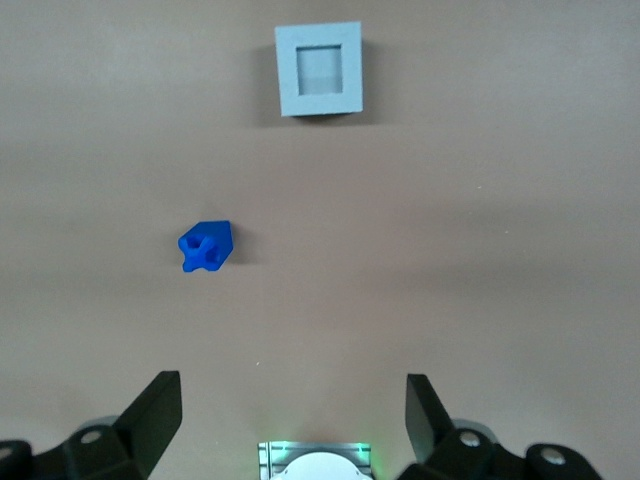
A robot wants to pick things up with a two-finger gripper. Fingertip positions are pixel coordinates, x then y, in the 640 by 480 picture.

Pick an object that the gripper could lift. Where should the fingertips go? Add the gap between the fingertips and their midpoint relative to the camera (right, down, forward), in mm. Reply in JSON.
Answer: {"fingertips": [[203, 219], [206, 276]], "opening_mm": 78, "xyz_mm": [-154, 10, 496]}

